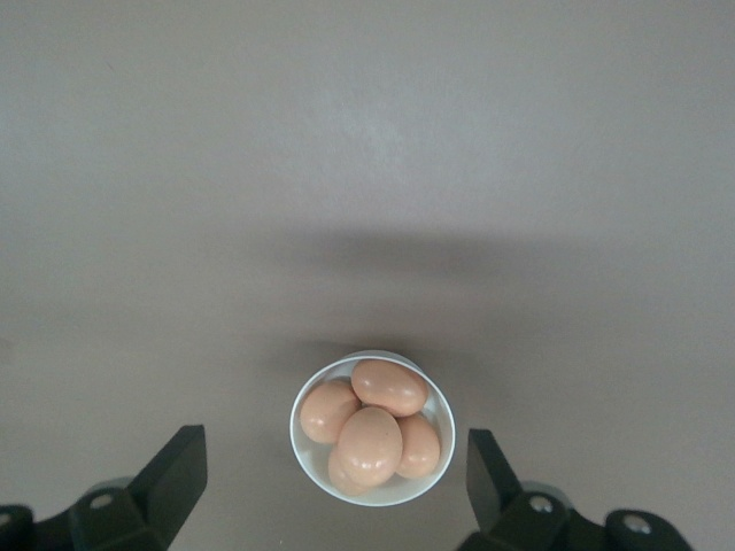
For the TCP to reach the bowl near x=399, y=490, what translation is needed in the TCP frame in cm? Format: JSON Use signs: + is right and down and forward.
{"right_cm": 3.4, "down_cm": 11.8, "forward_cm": 15.3}
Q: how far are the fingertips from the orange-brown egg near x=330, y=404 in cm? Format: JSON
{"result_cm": 16.0}
